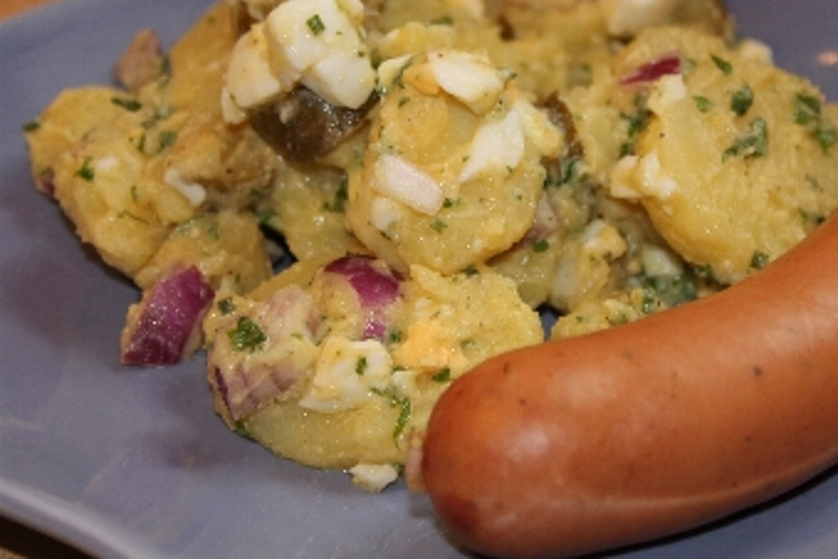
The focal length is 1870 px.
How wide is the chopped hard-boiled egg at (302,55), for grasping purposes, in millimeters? It's about 23 millimeters across.
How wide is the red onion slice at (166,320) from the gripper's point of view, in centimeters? Approximately 1.1 centimeters.
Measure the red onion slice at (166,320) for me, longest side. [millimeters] Around 18 millimeters long.
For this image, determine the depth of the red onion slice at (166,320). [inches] 12.0 inches.
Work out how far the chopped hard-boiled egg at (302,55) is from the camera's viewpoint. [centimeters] Somewhere near 29.7 centimeters.
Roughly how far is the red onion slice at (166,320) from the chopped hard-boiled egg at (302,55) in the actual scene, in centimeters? Around 4.9 centimeters.
